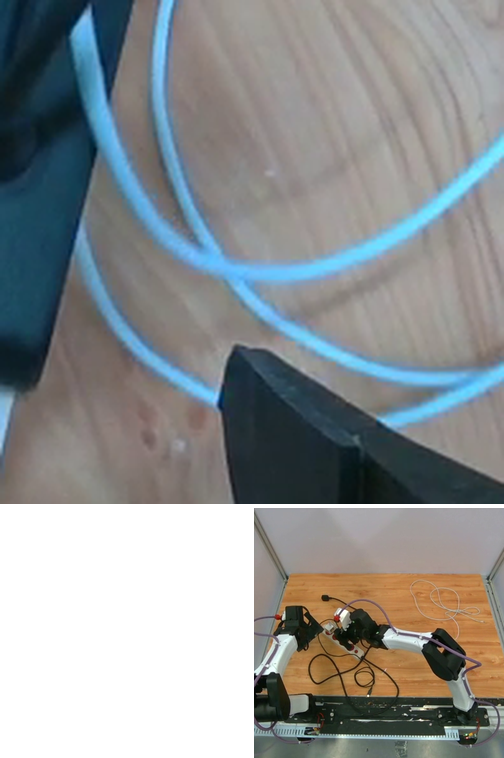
Under 6 centimetres from the camera, the surface at x=70, y=80?
No
What's the distance from my viewpoint to the surface at x=436, y=403? No need to be exact. Don't use digits.
Twenty-five centimetres
depth from camera for the surface at x=27, y=426
No need to be exact. Don't use digits.
Twenty-three centimetres
Is the surface at x=441, y=408 in excess of 20 centimetres from the lens?
Yes
